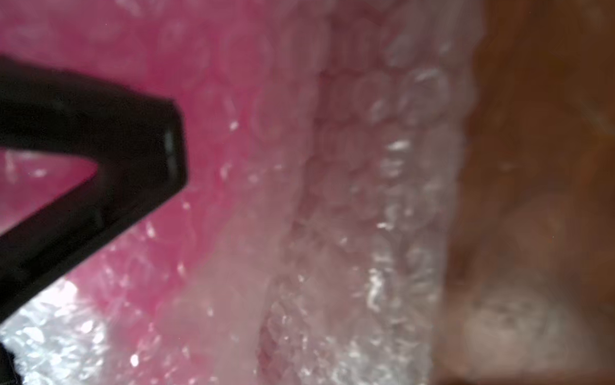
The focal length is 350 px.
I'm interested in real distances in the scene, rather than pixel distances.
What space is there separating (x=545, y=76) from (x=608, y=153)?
1.4 cm

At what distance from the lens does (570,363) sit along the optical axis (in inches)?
2.80

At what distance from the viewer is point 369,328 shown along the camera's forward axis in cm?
9.1

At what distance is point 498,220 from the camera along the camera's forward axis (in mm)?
73

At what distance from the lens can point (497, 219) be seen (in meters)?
0.073

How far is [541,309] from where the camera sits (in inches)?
2.84

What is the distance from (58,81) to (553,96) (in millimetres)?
75

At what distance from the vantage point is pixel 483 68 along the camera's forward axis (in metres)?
0.069

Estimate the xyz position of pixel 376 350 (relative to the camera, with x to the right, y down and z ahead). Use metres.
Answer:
(0.017, 0.038, 0.091)

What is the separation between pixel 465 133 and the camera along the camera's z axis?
7.3 centimetres

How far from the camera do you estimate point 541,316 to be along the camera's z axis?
72 mm

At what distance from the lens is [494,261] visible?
0.075m

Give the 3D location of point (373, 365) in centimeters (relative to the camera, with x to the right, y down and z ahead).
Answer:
(1.7, 4.2, 9.2)

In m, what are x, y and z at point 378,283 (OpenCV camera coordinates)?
(0.016, 0.021, 0.087)
